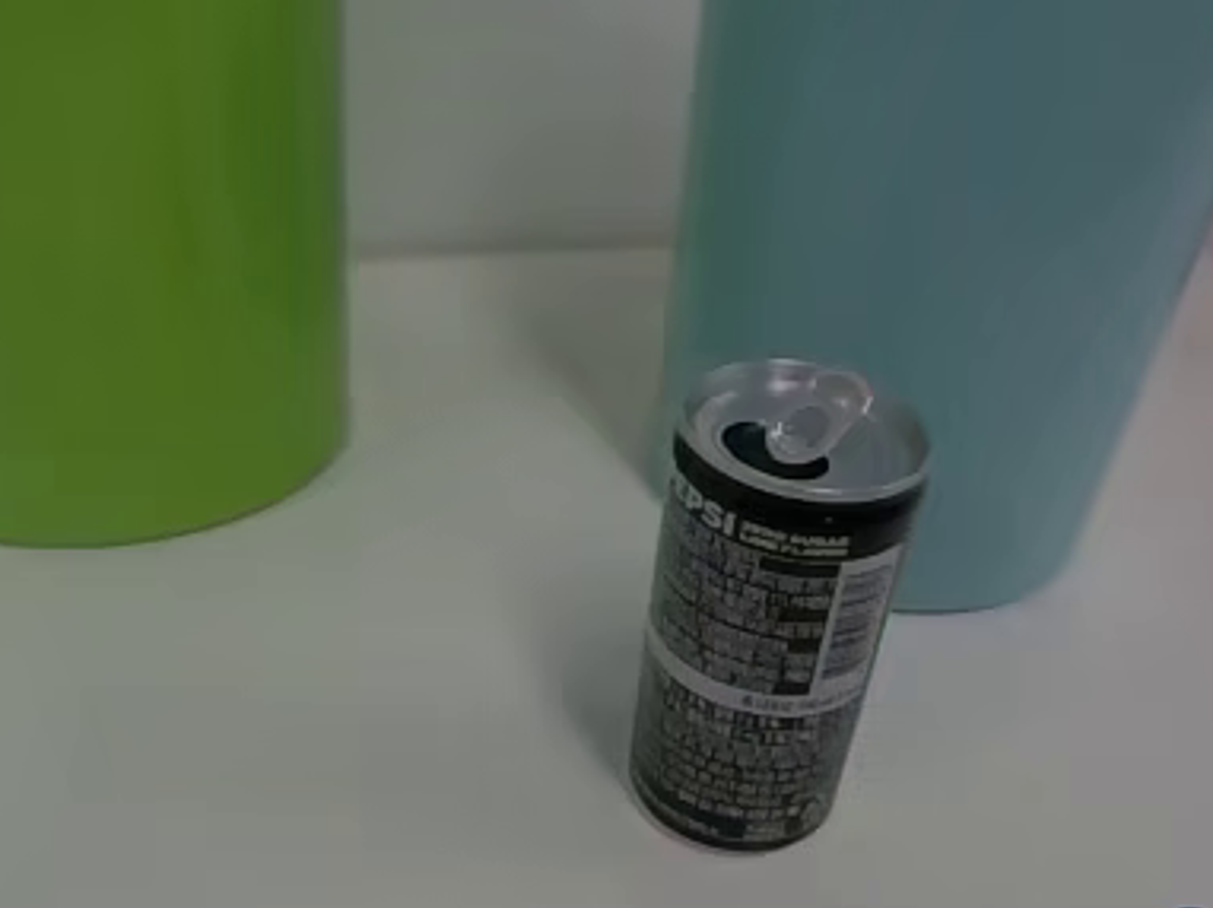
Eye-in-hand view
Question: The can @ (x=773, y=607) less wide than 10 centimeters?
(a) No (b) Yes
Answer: (b)

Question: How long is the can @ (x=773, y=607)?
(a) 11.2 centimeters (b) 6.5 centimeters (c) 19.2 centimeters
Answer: (a)

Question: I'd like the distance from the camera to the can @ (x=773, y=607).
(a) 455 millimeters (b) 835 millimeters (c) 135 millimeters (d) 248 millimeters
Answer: (d)

